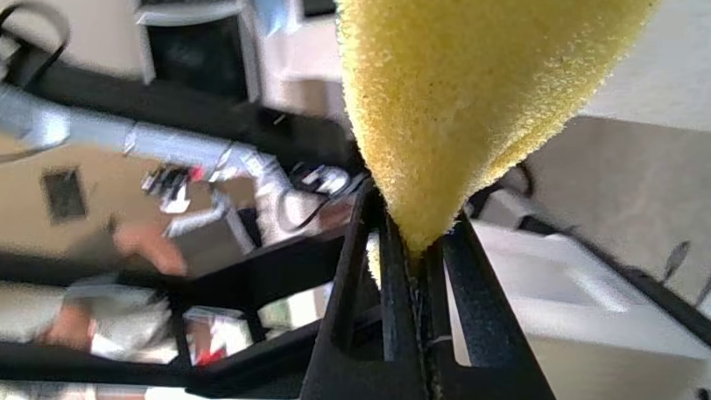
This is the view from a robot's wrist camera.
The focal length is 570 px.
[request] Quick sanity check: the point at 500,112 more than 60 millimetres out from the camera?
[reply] yes
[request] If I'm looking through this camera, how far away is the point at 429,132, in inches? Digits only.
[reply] 3.7
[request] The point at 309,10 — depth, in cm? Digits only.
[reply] 115.2
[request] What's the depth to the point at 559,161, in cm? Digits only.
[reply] 187.6
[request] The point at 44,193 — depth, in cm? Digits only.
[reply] 351.1
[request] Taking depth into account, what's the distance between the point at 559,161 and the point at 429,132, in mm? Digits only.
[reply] 1906
